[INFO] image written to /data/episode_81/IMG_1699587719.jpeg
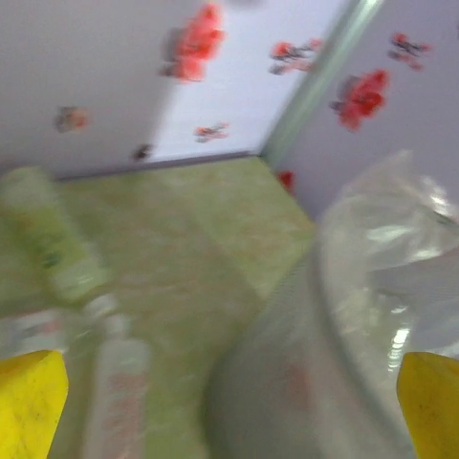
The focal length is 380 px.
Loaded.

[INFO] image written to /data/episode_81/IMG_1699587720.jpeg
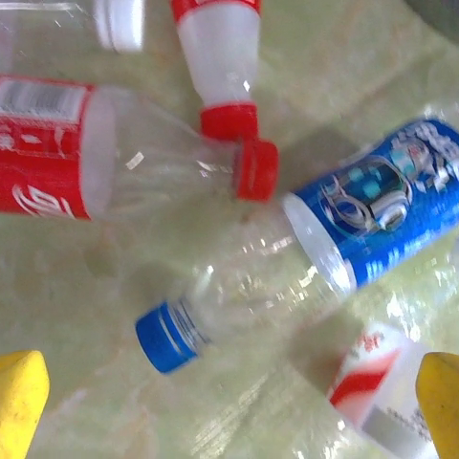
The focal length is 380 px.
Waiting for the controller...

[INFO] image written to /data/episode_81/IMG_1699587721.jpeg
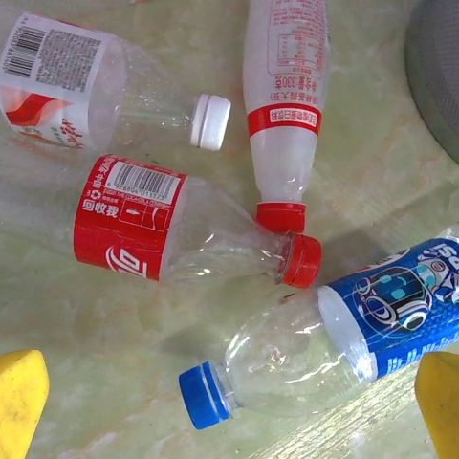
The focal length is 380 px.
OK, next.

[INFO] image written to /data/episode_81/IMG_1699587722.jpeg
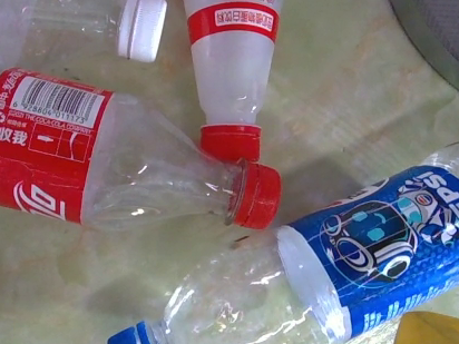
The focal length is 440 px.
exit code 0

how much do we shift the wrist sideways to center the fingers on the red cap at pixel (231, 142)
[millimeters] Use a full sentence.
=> The left/right gap between the gripper fingers and the red cap at pixel (231, 142) measures 24 millimetres to the right.
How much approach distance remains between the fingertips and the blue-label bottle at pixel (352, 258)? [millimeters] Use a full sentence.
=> In the pointing direction, the distance still to close between the jaws and the blue-label bottle at pixel (352, 258) is 71 millimetres.
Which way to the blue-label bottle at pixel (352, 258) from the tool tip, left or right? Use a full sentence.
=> Relative to the end effector, the blue-label bottle at pixel (352, 258) falls on the right.
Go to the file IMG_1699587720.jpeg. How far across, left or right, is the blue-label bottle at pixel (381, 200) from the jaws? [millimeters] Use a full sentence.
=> The TCP must translate sideways to align with the blue-label bottle at pixel (381, 200), by 64 millimetres to the right.
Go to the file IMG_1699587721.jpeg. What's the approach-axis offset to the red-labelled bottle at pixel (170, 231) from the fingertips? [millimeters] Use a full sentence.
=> Measured along the approach axis, the fingertips are short of the red-labelled bottle at pixel (170, 231) by 91 millimetres.
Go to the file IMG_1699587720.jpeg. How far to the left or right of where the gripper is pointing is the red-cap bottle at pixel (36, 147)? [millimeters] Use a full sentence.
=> The TCP must translate sideways to align with the red-cap bottle at pixel (36, 147), by 76 millimetres to the left.
